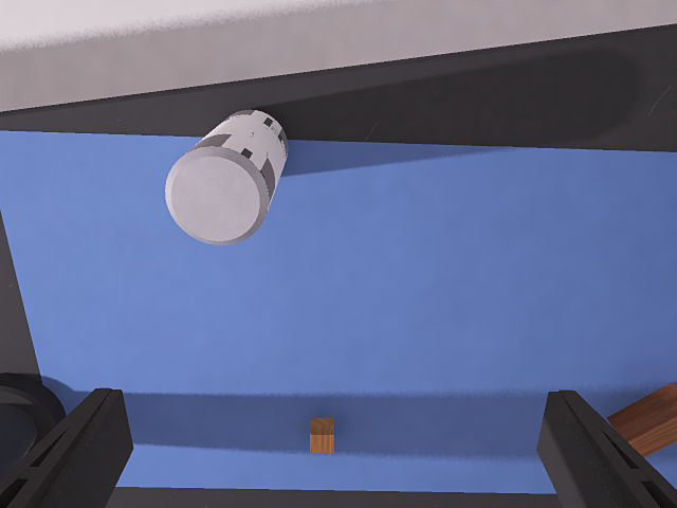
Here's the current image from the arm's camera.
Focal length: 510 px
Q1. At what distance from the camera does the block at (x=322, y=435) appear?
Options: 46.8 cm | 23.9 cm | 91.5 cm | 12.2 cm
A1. 46.8 cm

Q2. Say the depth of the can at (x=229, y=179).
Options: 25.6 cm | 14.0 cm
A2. 25.6 cm

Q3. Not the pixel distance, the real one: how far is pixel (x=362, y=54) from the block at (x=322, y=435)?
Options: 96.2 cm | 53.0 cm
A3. 96.2 cm

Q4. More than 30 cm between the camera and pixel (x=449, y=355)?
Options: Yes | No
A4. Yes

